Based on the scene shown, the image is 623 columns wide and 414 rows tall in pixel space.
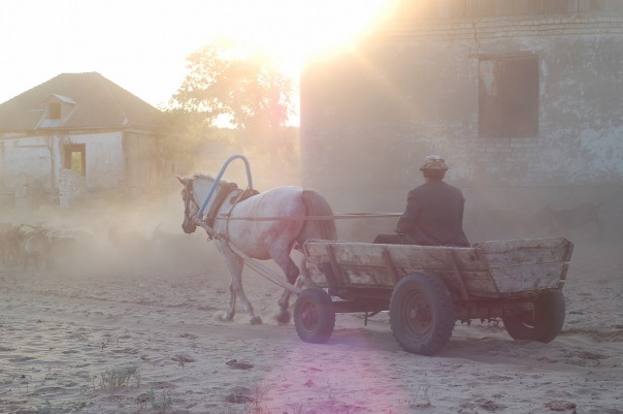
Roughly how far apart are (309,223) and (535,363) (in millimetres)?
4079

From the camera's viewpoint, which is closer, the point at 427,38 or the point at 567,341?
the point at 567,341

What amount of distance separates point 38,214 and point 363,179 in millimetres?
23896

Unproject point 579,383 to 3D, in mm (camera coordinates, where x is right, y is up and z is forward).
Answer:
(2055, -1354, 6105)

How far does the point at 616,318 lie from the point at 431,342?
12.4 ft

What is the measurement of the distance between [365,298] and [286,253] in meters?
2.17

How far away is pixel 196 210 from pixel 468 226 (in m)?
7.74

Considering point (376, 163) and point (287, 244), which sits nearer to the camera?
point (287, 244)

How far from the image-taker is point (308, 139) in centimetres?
1906

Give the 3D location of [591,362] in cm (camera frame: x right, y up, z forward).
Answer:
(250, -139, 710)

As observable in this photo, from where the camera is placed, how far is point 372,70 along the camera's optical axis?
18.7 m

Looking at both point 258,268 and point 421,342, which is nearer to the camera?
point 421,342

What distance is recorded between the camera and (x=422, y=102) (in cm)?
1850

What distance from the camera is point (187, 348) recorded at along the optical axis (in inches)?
329

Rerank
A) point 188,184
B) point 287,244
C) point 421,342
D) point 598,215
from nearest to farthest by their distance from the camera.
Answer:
point 421,342
point 287,244
point 188,184
point 598,215

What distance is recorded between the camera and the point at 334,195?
62.5 ft

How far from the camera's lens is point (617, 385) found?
6062 mm

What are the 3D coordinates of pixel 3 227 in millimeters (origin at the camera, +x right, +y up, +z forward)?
(-8323, -558, 21500)

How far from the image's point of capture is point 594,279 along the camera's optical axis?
13.8 metres

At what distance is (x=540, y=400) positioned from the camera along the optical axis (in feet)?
18.4

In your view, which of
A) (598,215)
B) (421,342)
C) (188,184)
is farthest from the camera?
(598,215)

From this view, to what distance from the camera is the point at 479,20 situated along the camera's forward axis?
18.3m

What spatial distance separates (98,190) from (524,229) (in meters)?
29.6
